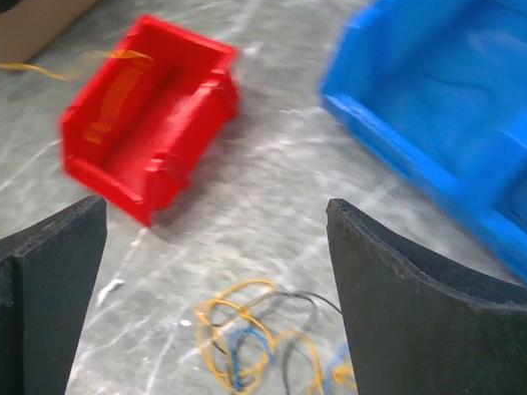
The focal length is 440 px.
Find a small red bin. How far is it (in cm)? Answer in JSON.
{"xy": [144, 118], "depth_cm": 48.8}
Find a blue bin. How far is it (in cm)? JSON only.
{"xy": [484, 86], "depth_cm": 41.5}
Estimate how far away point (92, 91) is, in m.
0.424
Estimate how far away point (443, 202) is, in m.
0.347
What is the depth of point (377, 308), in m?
0.097
